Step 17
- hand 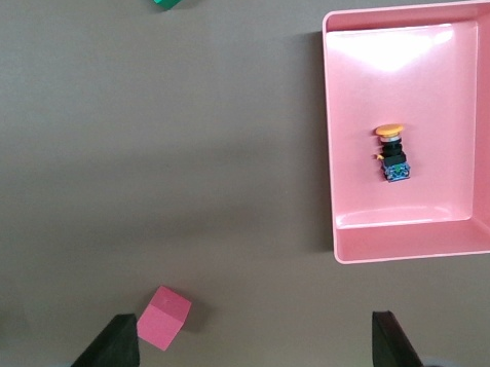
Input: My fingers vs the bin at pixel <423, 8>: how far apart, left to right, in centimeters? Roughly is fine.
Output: right by 18
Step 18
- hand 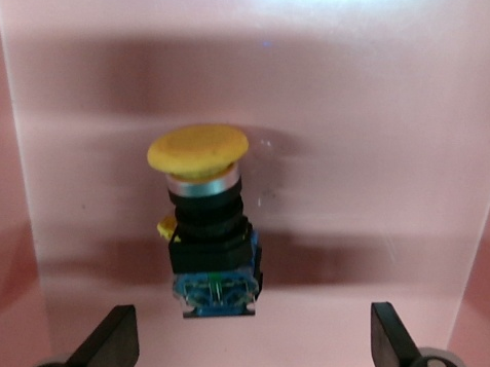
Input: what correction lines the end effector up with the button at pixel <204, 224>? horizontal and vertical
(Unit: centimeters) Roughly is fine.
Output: left by 2; up by 4
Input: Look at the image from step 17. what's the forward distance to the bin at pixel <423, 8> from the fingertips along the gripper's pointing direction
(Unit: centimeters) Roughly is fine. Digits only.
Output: 33
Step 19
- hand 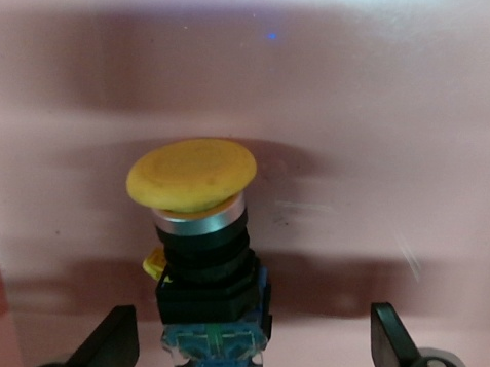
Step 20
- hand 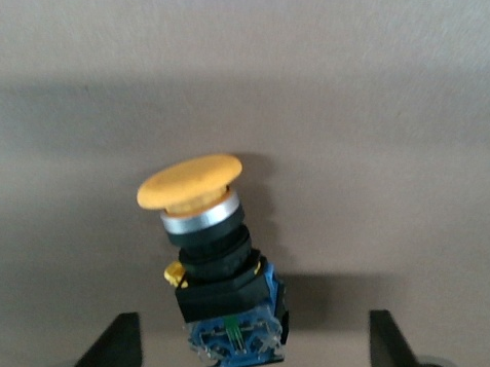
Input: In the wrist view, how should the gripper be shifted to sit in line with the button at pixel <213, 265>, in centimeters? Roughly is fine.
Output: left by 1; up by 3
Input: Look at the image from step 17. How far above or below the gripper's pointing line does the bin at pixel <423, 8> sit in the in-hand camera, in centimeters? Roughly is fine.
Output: up by 22
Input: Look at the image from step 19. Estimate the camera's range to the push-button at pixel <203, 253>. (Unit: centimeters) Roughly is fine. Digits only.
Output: 12
